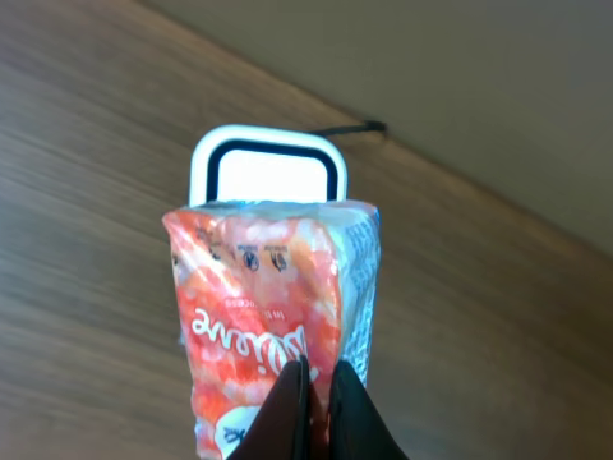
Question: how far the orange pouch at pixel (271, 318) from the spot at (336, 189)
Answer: 154 millimetres

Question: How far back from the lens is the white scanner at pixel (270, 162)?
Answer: 230 millimetres

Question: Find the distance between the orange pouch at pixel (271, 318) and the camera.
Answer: 98 millimetres

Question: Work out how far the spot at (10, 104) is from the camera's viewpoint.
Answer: 272 millimetres

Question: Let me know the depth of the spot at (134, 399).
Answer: 251 millimetres

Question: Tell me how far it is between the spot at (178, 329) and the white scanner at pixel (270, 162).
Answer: 125 millimetres

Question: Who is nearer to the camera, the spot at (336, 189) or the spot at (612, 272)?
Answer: the spot at (336, 189)

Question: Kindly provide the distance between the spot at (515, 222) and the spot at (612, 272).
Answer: 133 millimetres

